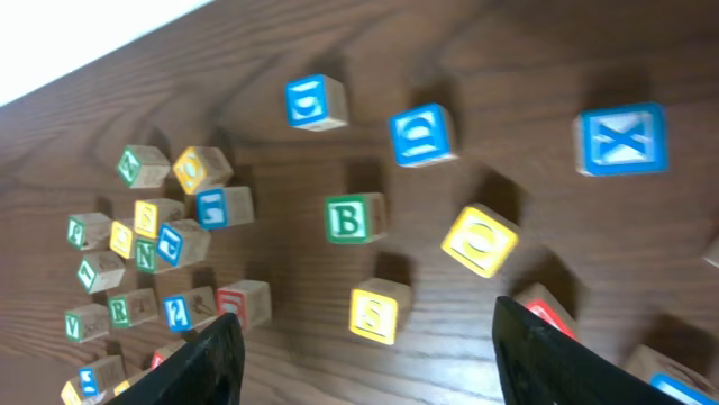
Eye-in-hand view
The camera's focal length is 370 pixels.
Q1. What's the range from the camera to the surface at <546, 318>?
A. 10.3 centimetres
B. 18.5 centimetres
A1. B.

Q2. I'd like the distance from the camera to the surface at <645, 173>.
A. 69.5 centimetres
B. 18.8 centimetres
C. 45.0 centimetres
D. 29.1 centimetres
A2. B.

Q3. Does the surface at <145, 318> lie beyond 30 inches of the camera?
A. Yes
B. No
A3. B.

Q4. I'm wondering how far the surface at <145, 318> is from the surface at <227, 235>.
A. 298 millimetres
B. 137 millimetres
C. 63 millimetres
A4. B.

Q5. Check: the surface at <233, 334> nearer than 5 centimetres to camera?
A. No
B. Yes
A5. A.

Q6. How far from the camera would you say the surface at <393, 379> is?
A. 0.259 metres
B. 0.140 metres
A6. A.

